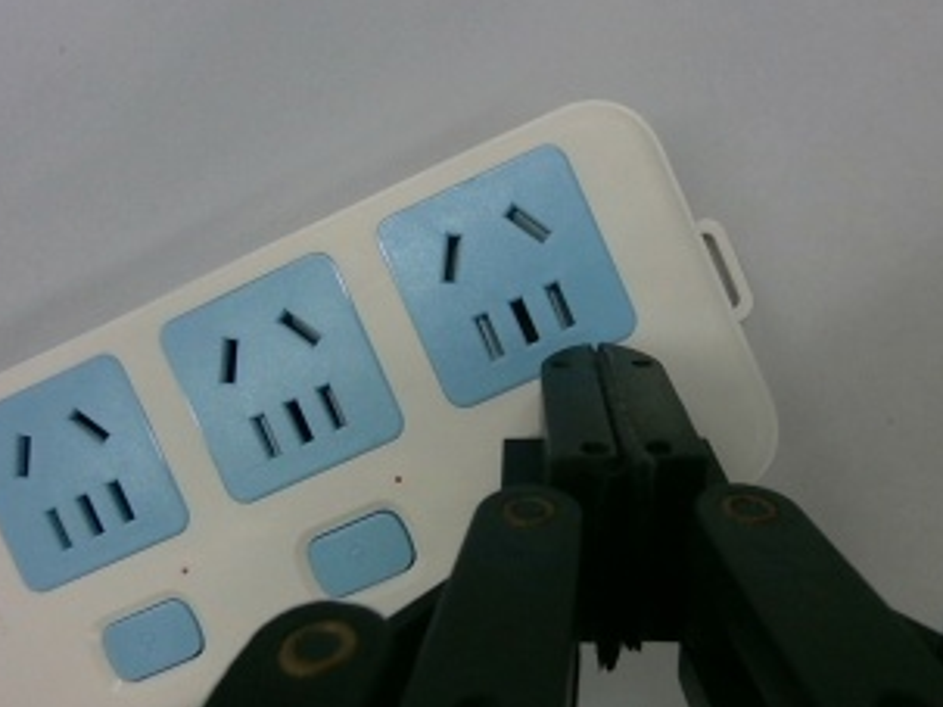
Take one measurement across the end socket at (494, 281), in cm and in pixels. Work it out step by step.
True size ≈ 3.4 cm
Edges: (411, 319), (598, 234)
Size in the image = sqrt((598 - 411)^2 + (319 - 234)^2) = 205 px
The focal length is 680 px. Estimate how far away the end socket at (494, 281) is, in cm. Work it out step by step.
Depth = focal length * true size / size in the image = 680 * 3.4 / 205 = 11.3 cm
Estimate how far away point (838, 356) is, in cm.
13.8
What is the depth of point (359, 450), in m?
0.115
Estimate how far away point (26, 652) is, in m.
0.121
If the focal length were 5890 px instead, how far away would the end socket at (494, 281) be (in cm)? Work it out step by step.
Depth = focal length * true size / size in the image = 5890 * 3.4 / 205 = 97.7 cm
